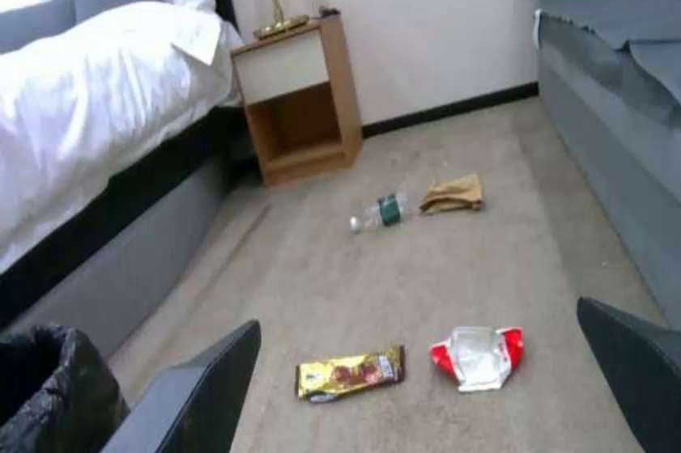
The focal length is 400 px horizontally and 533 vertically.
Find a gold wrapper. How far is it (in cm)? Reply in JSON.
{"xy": [330, 379], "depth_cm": 73.7}
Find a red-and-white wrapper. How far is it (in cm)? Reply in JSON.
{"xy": [478, 357], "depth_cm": 66.7}
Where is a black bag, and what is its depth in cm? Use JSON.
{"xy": [63, 408], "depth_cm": 42.1}
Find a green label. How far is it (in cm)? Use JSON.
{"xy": [387, 204], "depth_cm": 116.2}
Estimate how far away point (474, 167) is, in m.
1.347
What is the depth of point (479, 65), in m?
1.769
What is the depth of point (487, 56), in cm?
175.2
